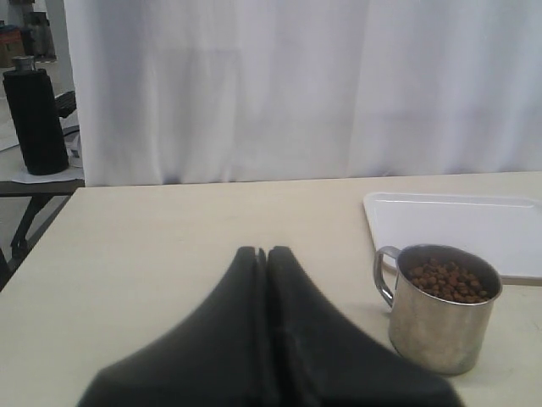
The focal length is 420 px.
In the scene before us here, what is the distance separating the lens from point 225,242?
1.758 feet

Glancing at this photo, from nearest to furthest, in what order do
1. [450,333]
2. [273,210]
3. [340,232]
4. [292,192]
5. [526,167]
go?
[450,333] < [340,232] < [273,210] < [292,192] < [526,167]

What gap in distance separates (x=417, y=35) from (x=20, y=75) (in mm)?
626

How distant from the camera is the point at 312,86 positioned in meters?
0.645

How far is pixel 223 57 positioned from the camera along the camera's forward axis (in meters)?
0.613

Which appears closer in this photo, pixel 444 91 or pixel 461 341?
pixel 461 341

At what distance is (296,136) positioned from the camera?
0.679 meters

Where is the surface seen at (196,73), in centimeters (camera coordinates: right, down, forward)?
(-10.9, -16.5, 61.9)

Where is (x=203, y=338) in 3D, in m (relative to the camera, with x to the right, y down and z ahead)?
(-0.011, 0.025, 0.069)

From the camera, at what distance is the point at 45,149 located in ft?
2.404

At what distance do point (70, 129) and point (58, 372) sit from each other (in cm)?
62.5

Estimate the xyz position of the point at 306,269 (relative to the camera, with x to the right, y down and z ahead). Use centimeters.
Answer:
(4.3, 9.8, 48.3)

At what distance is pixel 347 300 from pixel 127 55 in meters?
0.448

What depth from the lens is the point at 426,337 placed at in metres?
0.339

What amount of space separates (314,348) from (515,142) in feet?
2.596

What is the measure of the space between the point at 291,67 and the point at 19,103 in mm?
451

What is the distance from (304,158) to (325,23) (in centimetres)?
21.1

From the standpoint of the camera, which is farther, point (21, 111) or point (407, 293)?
point (21, 111)

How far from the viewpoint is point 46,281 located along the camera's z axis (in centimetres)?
46.4

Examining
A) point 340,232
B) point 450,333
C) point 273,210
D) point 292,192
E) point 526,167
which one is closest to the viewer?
point 450,333

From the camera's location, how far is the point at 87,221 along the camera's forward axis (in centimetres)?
58.5

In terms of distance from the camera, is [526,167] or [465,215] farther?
[526,167]

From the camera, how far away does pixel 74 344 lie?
38.0 cm
